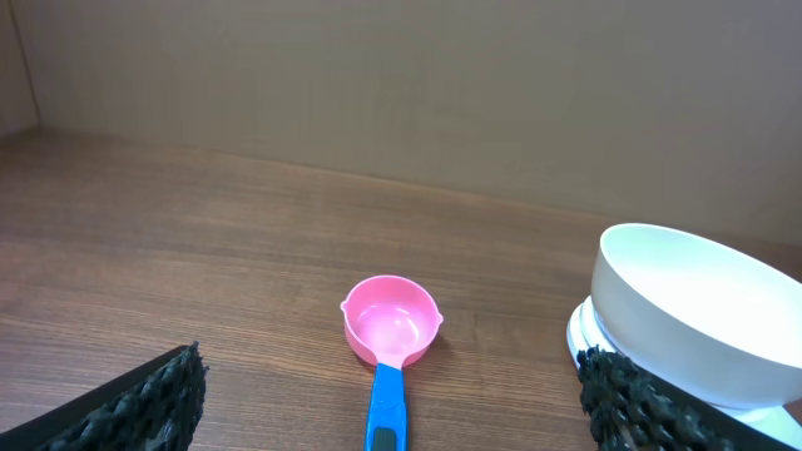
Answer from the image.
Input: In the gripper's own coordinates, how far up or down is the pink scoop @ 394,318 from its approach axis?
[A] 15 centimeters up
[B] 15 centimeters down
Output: [B] 15 centimeters down
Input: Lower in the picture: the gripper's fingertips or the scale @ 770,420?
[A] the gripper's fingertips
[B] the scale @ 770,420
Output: [B] the scale @ 770,420
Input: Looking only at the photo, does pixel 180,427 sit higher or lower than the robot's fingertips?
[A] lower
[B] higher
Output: [A] lower
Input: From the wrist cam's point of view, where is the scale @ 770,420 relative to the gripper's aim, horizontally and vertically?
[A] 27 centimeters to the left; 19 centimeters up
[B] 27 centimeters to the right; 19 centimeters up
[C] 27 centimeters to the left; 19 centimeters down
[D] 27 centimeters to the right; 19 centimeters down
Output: [D] 27 centimeters to the right; 19 centimeters down
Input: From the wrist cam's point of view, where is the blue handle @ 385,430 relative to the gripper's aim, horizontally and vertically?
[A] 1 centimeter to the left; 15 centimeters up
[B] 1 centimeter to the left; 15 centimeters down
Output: [B] 1 centimeter to the left; 15 centimeters down
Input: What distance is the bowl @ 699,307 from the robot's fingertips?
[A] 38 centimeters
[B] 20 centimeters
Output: [A] 38 centimeters
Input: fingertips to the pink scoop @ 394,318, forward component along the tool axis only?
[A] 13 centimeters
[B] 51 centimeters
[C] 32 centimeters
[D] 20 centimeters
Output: [D] 20 centimeters
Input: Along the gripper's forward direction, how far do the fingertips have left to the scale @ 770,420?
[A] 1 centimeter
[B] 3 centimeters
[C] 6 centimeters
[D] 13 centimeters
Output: [D] 13 centimeters
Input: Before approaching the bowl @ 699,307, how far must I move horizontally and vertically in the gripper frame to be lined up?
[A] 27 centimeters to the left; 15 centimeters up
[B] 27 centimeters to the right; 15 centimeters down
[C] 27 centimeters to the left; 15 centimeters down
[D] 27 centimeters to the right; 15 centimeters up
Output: [B] 27 centimeters to the right; 15 centimeters down
